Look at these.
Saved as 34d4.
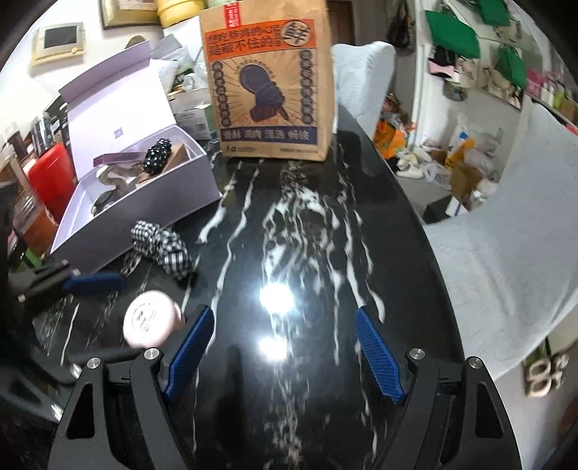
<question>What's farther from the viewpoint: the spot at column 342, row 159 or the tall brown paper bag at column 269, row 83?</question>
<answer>The spot at column 342, row 159.</answer>
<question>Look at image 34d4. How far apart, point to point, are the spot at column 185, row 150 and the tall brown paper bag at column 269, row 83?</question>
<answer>17 cm.</answer>
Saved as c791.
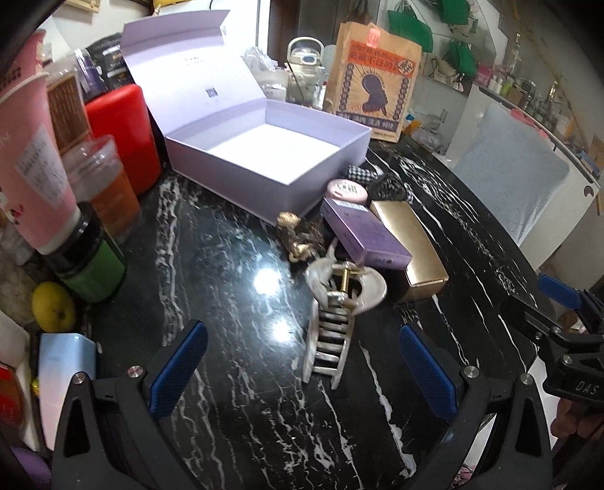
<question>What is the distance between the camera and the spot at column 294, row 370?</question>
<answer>16 cm.</answer>
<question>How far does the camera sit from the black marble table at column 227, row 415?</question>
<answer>13 cm.</answer>
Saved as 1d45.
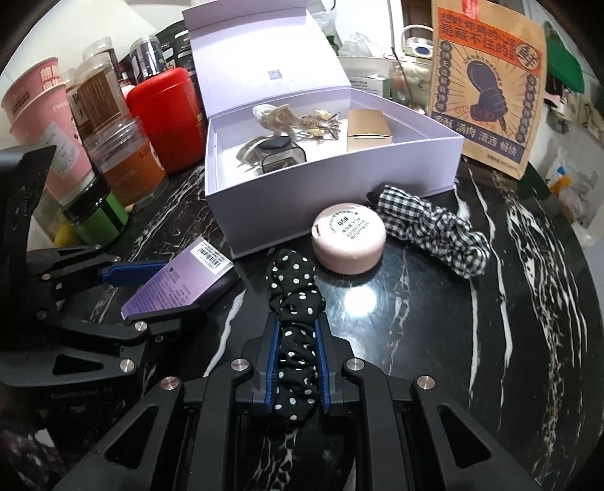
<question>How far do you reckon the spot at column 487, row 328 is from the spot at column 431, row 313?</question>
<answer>4 cm.</answer>
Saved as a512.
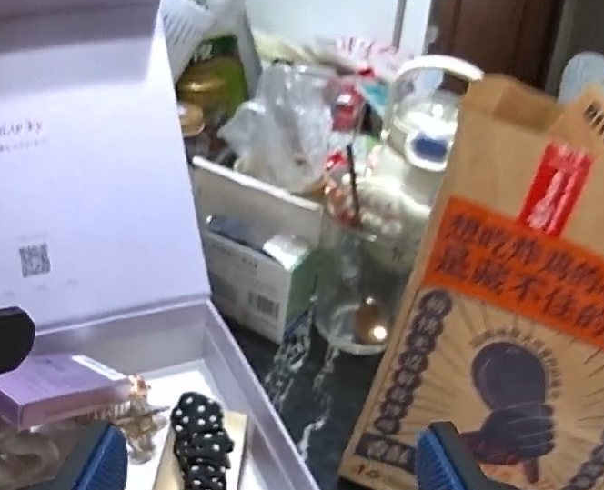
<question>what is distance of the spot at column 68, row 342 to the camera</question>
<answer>34 cm.</answer>
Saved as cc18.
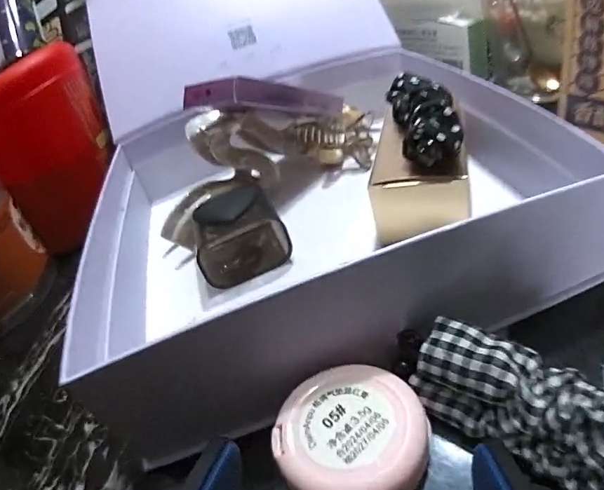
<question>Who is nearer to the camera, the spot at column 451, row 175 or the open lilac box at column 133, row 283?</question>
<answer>The spot at column 451, row 175.</answer>
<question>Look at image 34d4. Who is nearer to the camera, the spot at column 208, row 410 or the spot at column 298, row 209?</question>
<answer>The spot at column 208, row 410.</answer>
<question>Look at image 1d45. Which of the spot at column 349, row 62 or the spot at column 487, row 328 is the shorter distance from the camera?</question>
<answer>The spot at column 487, row 328.</answer>
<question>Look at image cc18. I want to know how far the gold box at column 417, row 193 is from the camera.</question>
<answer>18 cm.</answer>
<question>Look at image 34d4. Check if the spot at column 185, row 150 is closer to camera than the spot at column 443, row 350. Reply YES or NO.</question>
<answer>NO.</answer>
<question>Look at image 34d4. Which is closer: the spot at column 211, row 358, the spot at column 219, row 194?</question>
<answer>The spot at column 211, row 358.</answer>
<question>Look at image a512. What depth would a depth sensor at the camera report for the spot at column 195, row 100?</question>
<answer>54 cm.</answer>
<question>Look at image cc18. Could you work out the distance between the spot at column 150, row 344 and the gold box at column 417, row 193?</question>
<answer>12 cm.</answer>
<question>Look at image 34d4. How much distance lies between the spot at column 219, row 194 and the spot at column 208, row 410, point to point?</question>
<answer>22 cm.</answer>
